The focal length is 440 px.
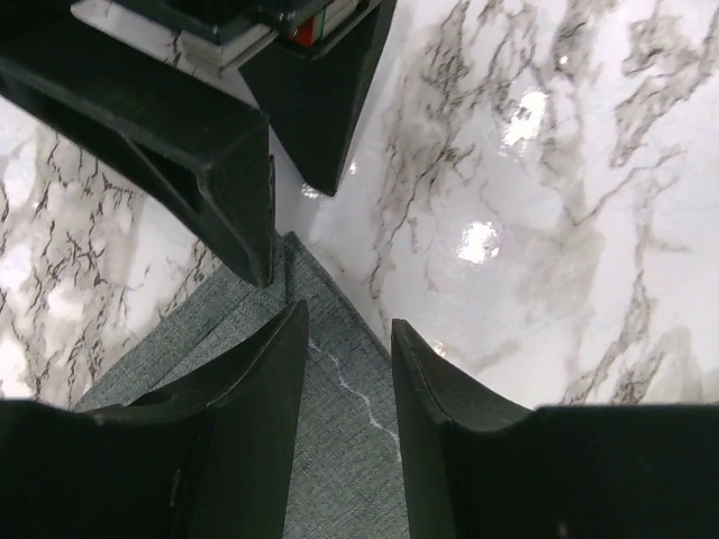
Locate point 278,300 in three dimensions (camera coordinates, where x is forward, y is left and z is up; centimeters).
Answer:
(19.3, 3.7, -1.1)

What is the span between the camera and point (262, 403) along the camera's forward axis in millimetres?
94

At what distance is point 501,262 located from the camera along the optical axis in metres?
0.202

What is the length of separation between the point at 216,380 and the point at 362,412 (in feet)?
0.403

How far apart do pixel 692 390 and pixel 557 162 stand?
13.0 cm

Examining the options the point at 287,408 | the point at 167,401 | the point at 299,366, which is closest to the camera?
the point at 167,401

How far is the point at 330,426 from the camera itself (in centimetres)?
20.1

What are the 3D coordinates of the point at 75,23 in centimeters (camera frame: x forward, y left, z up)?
(9.6, 6.3, 5.6)

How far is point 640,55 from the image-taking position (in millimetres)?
198

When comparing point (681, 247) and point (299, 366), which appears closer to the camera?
point (299, 366)

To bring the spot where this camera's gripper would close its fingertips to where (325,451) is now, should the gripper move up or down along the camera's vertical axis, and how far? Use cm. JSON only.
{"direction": "down", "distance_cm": 6.2}

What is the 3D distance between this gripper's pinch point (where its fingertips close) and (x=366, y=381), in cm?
5.9

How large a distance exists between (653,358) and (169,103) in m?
0.229

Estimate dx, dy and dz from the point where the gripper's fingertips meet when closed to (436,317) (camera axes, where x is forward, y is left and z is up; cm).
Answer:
(5.3, -4.0, -0.1)

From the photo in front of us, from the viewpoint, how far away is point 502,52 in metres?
0.194

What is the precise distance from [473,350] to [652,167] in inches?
4.68

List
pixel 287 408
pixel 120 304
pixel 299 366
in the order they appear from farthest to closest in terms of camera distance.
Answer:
pixel 120 304 → pixel 299 366 → pixel 287 408

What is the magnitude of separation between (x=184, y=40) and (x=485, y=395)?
0.289 ft

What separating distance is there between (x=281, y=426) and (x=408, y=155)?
12.9cm

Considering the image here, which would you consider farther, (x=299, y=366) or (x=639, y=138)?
(x=639, y=138)

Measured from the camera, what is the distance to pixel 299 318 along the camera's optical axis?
164 mm

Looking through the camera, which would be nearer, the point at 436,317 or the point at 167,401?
the point at 167,401

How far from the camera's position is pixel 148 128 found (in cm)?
8.5

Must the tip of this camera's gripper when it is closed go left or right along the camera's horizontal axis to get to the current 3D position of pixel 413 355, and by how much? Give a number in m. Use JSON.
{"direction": "right", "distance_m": 0.019}

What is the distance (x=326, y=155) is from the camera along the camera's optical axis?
17.2 centimetres

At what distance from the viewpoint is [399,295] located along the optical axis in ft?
0.656

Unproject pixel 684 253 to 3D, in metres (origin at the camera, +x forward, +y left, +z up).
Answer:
(0.207, -0.153, 0.010)
